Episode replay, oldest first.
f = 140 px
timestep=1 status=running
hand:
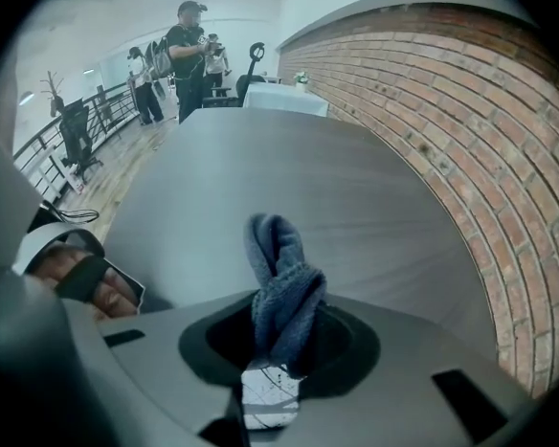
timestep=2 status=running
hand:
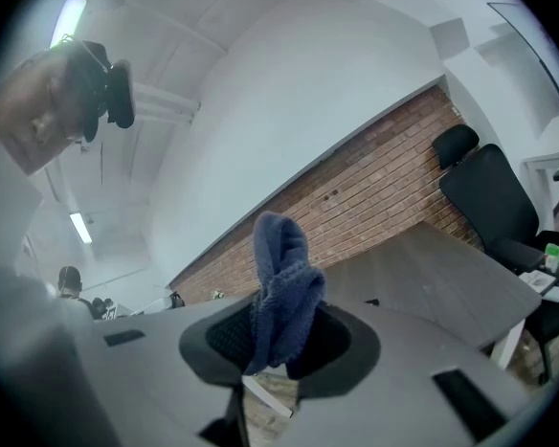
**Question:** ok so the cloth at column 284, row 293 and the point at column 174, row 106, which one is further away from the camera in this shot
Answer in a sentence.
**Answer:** I think the point at column 174, row 106.

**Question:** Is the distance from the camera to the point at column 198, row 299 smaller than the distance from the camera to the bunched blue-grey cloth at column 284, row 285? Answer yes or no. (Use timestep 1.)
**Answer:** no

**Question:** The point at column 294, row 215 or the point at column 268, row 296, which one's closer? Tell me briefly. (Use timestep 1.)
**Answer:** the point at column 268, row 296

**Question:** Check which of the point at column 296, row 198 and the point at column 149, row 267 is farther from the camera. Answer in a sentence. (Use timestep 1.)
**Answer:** It's the point at column 296, row 198.

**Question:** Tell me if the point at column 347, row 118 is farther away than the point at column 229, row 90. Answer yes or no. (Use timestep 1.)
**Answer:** no

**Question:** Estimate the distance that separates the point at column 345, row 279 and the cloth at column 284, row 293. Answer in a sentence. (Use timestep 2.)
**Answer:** It's about 77.1 centimetres.

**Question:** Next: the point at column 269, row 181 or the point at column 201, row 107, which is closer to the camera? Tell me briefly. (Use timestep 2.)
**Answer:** the point at column 269, row 181

